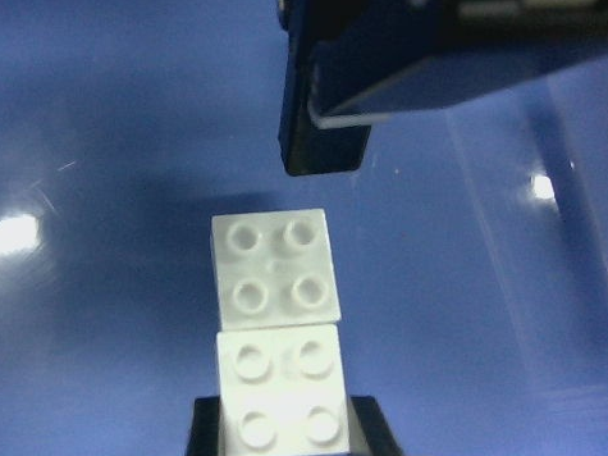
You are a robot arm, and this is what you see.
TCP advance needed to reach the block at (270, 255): 0.2 in.
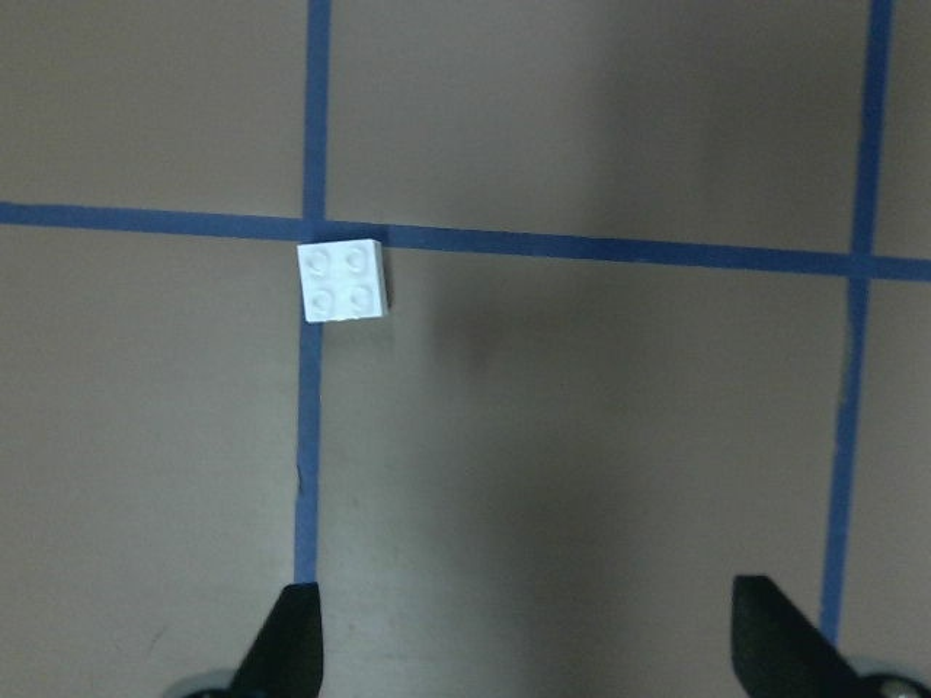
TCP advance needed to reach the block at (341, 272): 5.0 in.
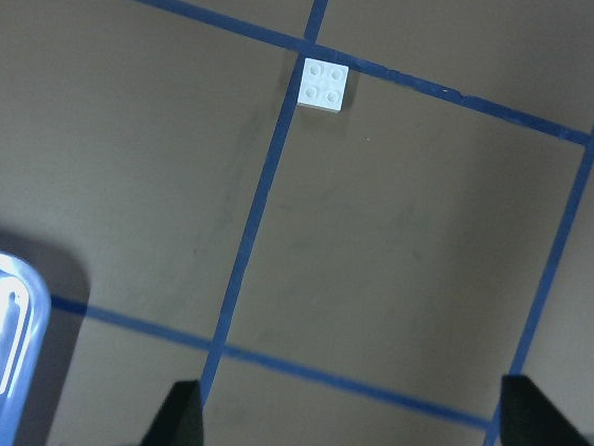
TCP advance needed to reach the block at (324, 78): 8.3 in.
